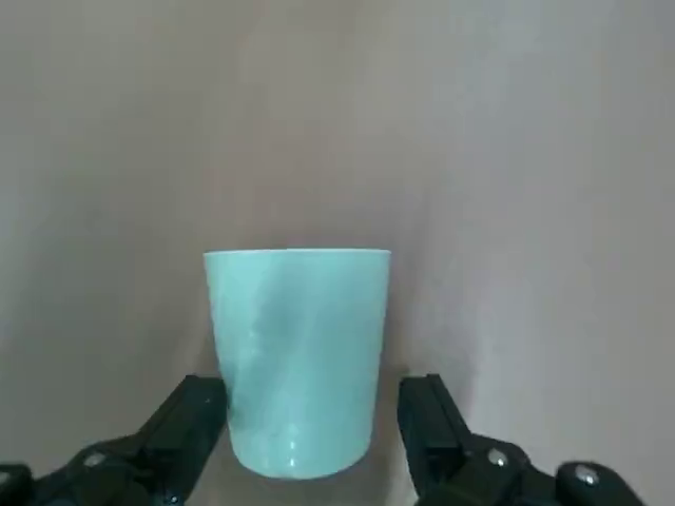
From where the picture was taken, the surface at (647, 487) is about 7.2 in away.
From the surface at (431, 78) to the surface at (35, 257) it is 9.4 in.
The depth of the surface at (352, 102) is 8.8 in.
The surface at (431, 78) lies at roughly 8.7 in from the camera.
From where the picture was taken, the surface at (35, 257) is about 8.8 in away.
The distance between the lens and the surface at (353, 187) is 8.5 in.
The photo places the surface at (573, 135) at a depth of 8.3 in.
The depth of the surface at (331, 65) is 9.0 in.
